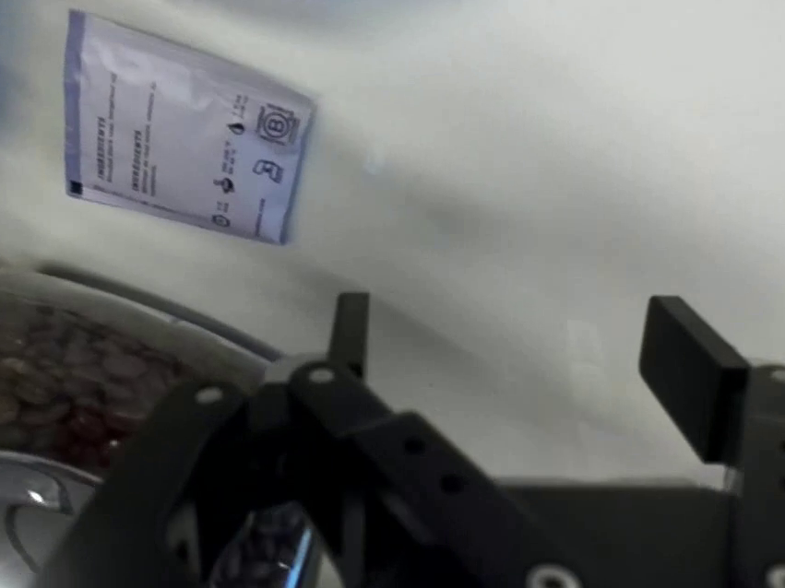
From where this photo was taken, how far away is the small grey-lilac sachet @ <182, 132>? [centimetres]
Around 21.6 cm.
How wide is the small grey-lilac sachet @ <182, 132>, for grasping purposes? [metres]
Around 0.079 m.
